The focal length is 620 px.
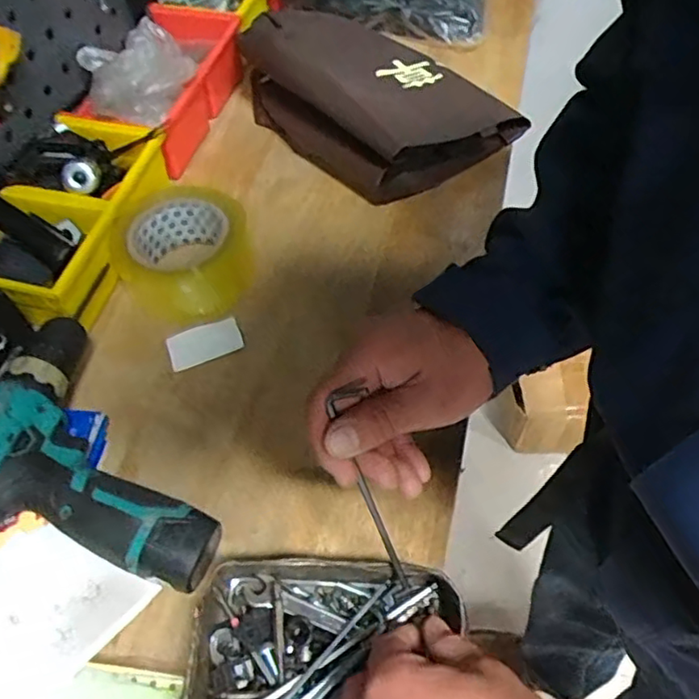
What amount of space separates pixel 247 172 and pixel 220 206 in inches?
3.60

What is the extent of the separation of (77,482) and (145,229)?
0.803ft

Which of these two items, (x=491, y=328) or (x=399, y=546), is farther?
(x=399, y=546)

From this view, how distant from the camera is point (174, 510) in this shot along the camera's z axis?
1.361 feet

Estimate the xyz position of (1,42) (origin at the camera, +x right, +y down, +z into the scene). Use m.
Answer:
(-0.294, -0.259, 0.524)

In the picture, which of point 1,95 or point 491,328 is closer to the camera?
point 491,328

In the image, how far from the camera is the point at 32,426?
440 mm

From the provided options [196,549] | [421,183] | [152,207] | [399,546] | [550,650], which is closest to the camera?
[196,549]

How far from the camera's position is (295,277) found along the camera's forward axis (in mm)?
576

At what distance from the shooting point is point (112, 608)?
41.4 centimetres

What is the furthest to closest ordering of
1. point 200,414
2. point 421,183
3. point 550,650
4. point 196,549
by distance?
point 550,650
point 421,183
point 200,414
point 196,549

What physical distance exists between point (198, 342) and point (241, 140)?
0.875ft

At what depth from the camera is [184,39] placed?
2.357 ft

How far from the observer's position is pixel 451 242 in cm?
60.5

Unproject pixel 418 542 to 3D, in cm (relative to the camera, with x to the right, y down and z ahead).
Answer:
(5.0, 13.9, 44.8)

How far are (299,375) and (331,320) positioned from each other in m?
0.063

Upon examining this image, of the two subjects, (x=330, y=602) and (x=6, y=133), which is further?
(x=6, y=133)

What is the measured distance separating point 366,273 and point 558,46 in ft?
1.710

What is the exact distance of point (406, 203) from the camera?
63.4cm

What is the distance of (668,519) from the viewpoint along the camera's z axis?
245mm

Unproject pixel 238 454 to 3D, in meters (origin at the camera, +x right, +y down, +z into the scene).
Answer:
(-0.087, 0.082, 0.485)

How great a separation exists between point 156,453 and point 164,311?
13.1 cm

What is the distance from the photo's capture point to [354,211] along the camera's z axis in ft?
2.065
